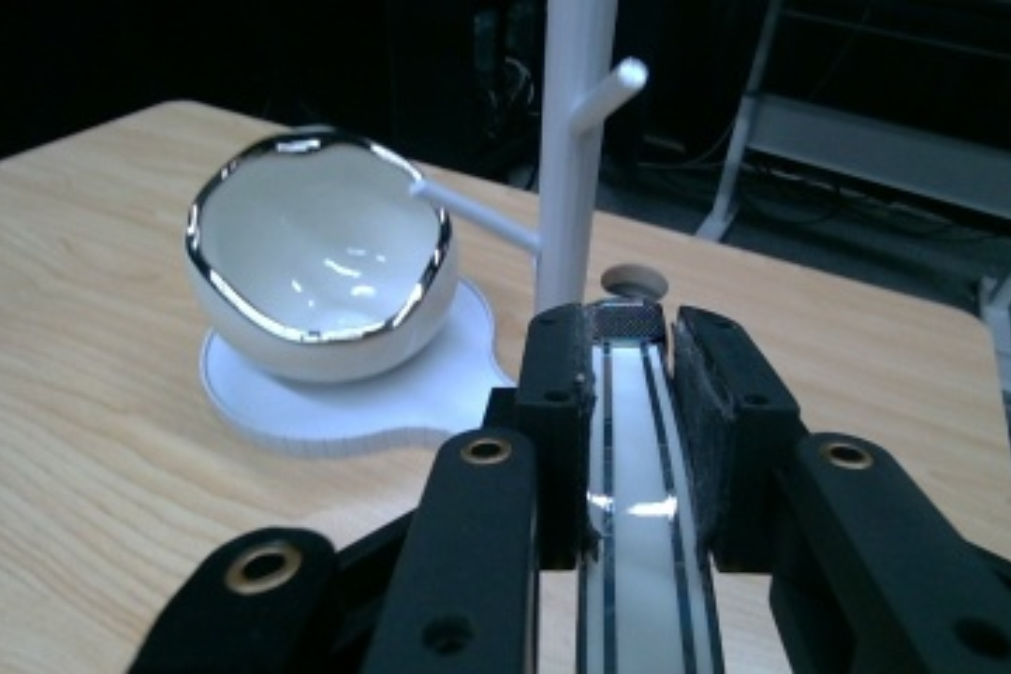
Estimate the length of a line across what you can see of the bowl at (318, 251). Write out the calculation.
True size: about 13.0 cm
Edge pixels: (250, 147), (391, 366)
Apparent size = sqrt((391 - 250)^2 + (366 - 147)^2) = 260 px
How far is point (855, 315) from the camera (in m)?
0.438
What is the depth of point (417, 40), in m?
1.566
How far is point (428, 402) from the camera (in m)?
0.331
